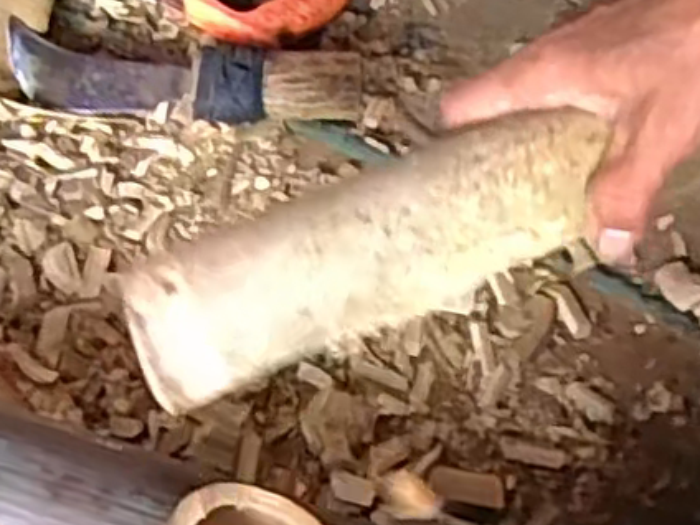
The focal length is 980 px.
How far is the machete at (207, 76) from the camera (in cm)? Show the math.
Edge pixels: (9, 64), (363, 99)
Physical span ≈ 23.3 cm
Span in pixels = √((363 − 9)² + (99 − 64)²) = 356 px
Distance = focal length × physical span ÷ span in pixels = 980 × 23.3 ÷ 356 = 64.1 cm
